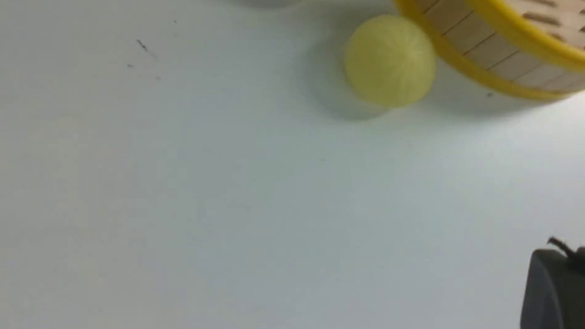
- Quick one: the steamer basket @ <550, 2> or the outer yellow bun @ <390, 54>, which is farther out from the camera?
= steamer basket
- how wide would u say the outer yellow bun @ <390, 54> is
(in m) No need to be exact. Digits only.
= 0.05
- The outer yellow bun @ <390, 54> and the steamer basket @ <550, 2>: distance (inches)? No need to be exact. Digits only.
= 5
